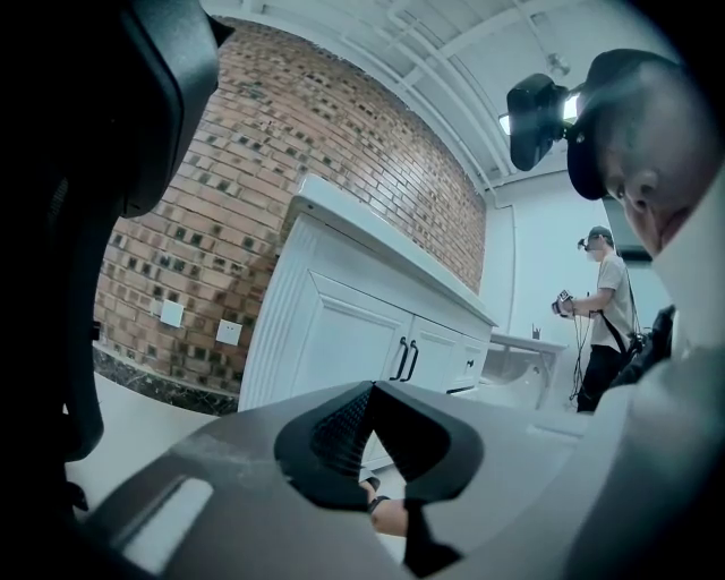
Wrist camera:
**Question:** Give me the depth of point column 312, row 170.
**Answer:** 70.2 centimetres

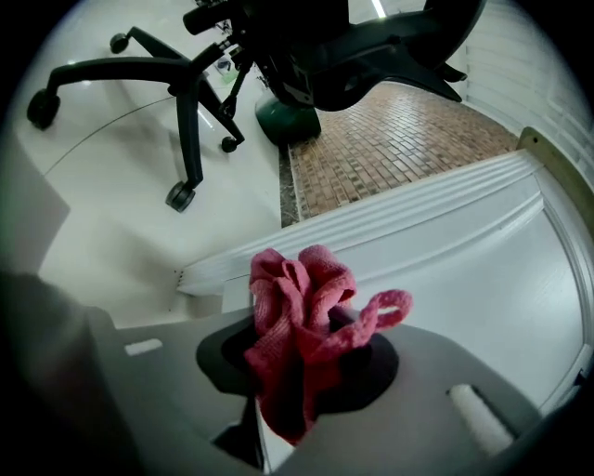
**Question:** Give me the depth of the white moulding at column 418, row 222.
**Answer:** 10.7 centimetres

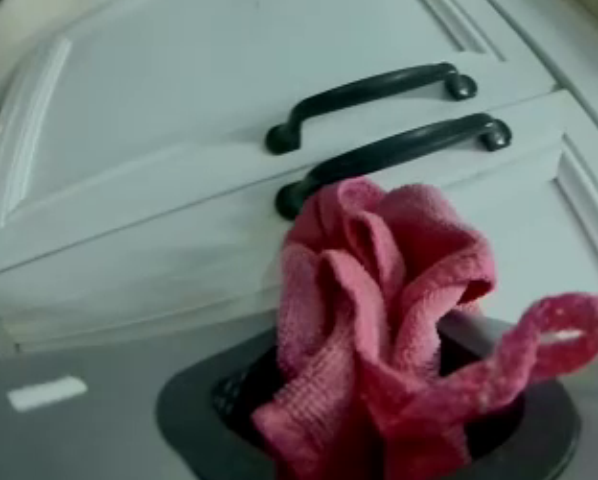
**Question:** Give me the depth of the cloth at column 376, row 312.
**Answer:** 8.4 centimetres

